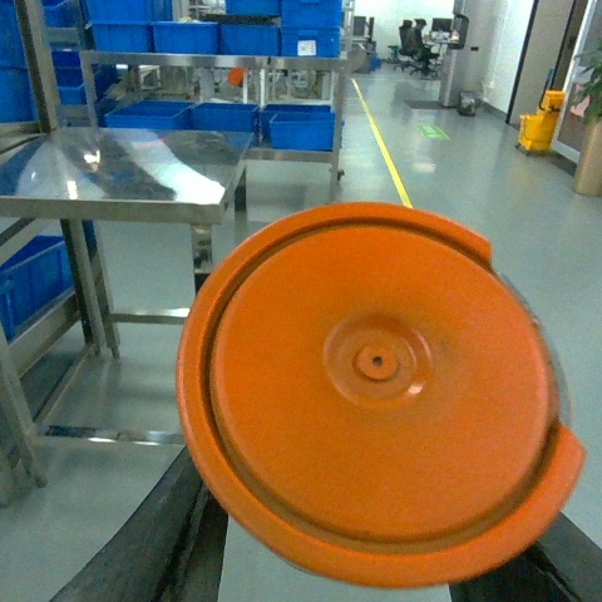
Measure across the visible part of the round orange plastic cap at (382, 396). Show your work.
Physical span ≈ 4.8 cm
Opposite edges: (196, 461), (543, 340)
Span in the image = sqrt((543 - 196)^2 + (461 - 340)^2) = 367 px
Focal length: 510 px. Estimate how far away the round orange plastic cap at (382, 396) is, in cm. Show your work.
Distance from the camera = focal length * physical span / span in the image = 510 * 4.8 / 367 = 6.7 cm
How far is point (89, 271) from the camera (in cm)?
158.2
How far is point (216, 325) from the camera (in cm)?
6.7
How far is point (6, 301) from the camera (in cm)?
130.6
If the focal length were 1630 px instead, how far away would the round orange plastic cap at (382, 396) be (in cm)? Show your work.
Distance from the camera = focal length * physical span / span in the image = 1630 * 4.8 / 367 = 21.3 cm
